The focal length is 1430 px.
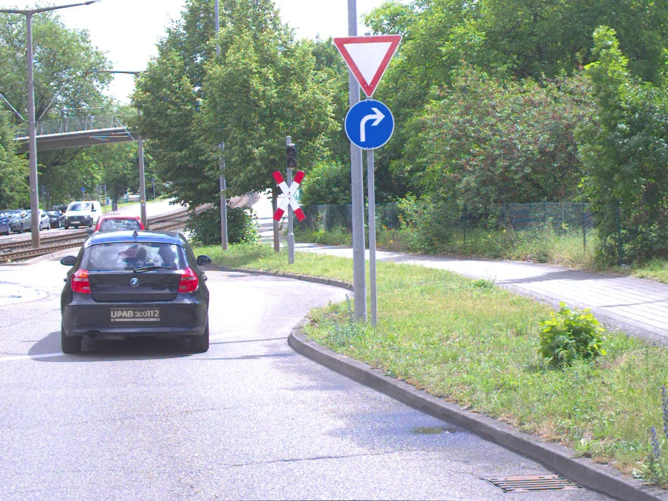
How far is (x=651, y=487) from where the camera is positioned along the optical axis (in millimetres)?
7826

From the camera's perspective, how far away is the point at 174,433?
35.0 ft

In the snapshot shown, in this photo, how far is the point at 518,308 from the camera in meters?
19.9

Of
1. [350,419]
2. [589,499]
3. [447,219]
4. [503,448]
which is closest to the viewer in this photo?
[589,499]

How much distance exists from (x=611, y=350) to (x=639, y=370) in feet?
5.62

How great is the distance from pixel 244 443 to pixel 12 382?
4.57m

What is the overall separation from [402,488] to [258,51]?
3064 cm

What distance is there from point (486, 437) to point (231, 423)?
2.19 m

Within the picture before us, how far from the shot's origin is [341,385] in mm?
13735

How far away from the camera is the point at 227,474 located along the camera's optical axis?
8.96 meters

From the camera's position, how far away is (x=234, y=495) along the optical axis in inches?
327

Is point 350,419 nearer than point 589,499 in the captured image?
No

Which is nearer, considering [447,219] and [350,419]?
[350,419]

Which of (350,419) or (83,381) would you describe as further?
(83,381)

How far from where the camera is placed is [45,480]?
882 cm

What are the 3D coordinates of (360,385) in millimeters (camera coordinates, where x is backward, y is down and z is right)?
(-13521, 1273, 245)

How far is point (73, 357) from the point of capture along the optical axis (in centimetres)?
1635

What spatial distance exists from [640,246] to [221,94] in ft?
51.5

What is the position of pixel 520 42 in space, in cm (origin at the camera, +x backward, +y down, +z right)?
(-4333, -625, 564)

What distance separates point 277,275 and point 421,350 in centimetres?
2001

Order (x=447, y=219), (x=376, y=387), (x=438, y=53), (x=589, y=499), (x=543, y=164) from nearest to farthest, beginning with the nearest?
(x=589, y=499) → (x=376, y=387) → (x=543, y=164) → (x=447, y=219) → (x=438, y=53)

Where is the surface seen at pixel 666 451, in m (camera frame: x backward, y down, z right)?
(-7.99, 1.11, 1.86)

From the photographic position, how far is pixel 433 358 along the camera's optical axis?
14041 millimetres
